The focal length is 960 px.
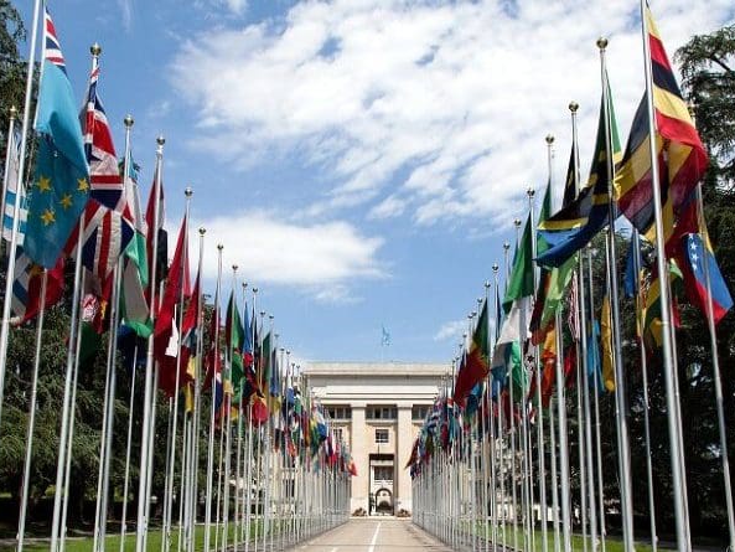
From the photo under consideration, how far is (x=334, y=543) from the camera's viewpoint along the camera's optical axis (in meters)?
40.9

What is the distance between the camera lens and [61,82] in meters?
12.8

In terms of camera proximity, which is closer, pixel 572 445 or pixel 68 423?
pixel 68 423

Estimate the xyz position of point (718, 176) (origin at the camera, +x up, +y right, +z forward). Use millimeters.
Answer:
(3179, 11243, 30874)

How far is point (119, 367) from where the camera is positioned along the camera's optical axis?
37.7 m

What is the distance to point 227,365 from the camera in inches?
1026

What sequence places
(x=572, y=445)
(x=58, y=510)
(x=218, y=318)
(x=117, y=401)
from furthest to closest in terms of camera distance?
(x=572, y=445)
(x=117, y=401)
(x=218, y=318)
(x=58, y=510)

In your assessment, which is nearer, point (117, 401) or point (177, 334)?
point (177, 334)

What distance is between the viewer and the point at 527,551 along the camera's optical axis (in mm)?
24266

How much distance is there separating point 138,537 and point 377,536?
115 ft

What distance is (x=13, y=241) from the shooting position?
1290cm

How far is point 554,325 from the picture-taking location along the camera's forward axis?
19575mm

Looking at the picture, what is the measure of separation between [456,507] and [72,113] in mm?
31779

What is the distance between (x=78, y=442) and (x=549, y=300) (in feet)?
61.2

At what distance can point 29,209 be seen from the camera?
44.0 ft

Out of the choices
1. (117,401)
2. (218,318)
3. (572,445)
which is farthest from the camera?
(572,445)

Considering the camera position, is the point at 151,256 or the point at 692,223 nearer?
the point at 692,223

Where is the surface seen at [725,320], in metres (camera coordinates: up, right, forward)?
(-1.43, 11.51, 30.96)

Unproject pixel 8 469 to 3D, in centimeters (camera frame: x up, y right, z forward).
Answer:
(-546, -1015, 2688)

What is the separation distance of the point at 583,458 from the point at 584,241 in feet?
22.0

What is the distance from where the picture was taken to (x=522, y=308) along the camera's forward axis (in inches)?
795

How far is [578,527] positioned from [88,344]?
42575 mm

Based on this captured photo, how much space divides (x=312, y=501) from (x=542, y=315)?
3715 centimetres
